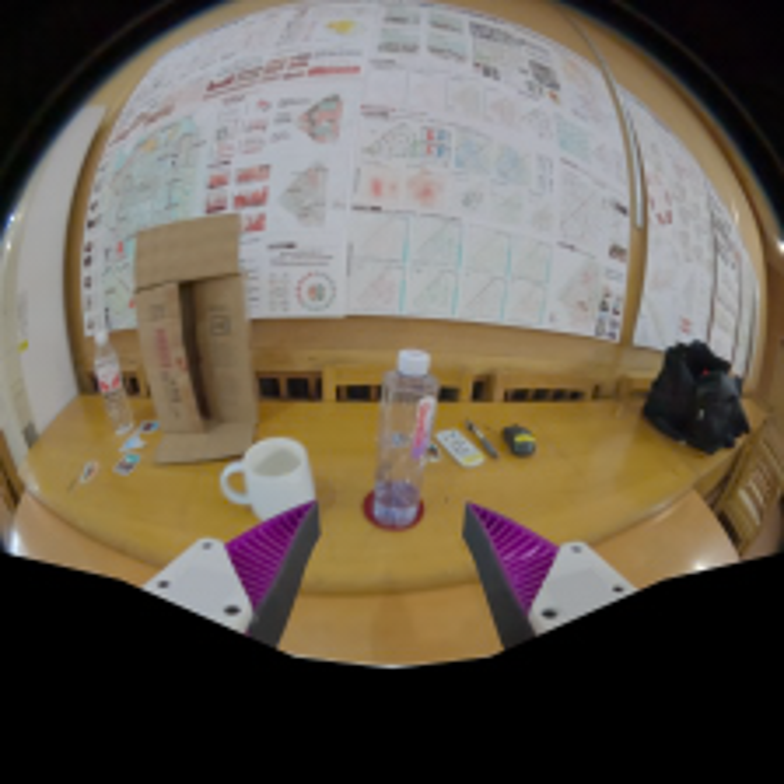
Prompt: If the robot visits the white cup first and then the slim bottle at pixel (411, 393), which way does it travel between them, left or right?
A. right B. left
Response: A

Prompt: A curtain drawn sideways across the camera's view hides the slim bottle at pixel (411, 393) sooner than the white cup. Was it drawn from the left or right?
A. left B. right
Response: B

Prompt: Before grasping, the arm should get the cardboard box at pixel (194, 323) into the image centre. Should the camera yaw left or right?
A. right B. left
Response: B

